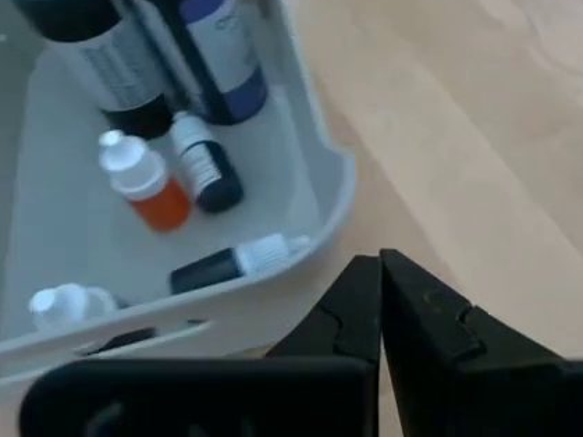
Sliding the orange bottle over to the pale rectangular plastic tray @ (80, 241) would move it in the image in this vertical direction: down.
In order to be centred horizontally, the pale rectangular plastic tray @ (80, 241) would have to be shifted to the right.
